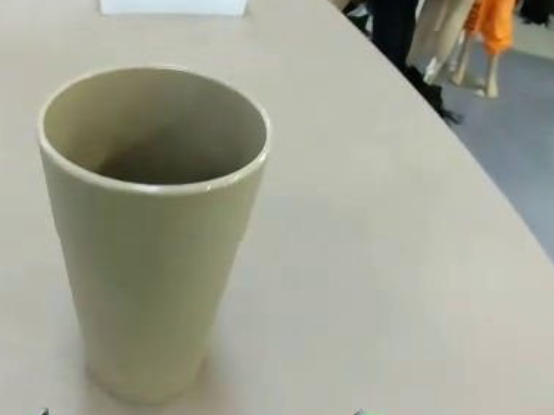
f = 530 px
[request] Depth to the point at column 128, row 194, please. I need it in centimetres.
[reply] Depth: 15.9 cm.
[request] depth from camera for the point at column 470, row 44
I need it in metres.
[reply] It's roughly 2.771 m from the lens.
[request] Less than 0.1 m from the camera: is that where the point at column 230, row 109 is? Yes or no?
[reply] No.
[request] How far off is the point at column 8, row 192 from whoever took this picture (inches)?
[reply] About 14.4 in from the camera.
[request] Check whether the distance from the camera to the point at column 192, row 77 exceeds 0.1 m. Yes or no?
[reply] Yes.
